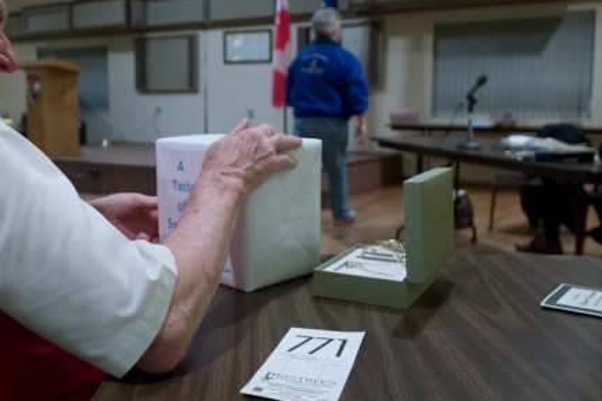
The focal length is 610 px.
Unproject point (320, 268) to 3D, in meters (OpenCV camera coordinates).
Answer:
(0.03, 0.11, 0.99)

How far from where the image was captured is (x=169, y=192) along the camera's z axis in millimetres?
994

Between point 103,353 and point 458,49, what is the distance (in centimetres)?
627

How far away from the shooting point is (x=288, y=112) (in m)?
7.18

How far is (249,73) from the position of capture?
24.3 feet

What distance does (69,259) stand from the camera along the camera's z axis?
576mm

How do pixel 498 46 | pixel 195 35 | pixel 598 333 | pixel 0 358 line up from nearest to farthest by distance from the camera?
pixel 0 358
pixel 598 333
pixel 498 46
pixel 195 35

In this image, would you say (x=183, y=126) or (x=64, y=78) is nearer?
(x=64, y=78)

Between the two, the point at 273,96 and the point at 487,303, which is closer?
the point at 487,303

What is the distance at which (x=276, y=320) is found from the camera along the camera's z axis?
87 cm

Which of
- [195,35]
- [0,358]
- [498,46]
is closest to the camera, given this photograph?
[0,358]

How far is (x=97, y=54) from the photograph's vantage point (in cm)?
833

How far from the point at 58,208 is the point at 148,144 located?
25.0 feet

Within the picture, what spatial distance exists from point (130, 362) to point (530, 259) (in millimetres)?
850

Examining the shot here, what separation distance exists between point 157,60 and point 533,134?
185 inches

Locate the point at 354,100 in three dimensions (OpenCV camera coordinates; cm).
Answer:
(36, -68, 414)

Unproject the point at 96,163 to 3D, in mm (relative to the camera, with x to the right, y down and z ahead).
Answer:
(-2026, -361, 5813)

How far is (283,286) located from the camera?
3.37ft

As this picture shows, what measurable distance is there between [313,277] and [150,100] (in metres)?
7.50

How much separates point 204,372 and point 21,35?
911 centimetres

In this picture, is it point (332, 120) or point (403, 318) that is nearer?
point (403, 318)

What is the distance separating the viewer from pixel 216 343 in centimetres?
79

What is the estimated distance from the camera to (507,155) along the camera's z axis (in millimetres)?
2949
